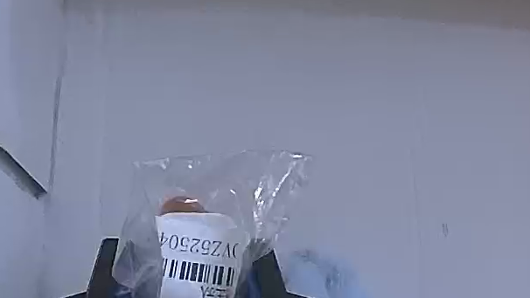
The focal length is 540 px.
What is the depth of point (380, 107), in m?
0.219
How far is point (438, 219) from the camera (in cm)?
20.1
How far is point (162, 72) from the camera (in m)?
0.224
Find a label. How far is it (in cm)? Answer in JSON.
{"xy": [203, 245], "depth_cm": 11.0}
